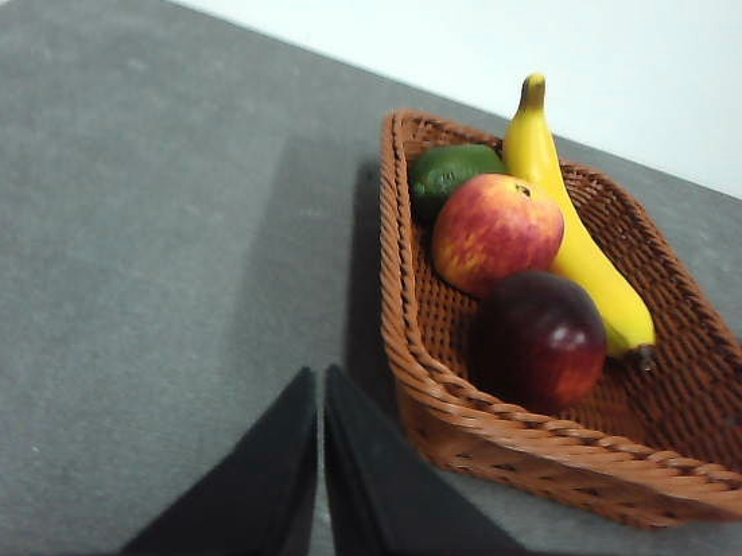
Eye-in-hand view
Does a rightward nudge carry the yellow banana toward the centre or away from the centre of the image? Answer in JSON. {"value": "away from the centre"}
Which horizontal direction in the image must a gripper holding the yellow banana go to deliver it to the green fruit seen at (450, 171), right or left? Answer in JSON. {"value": "left"}
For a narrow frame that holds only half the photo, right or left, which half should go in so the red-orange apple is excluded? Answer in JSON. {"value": "left"}
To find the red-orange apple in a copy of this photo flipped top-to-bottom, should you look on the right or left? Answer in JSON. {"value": "right"}
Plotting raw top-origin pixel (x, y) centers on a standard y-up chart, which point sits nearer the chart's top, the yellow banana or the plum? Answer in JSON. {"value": "the plum"}
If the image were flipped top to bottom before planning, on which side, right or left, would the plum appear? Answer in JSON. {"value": "right"}
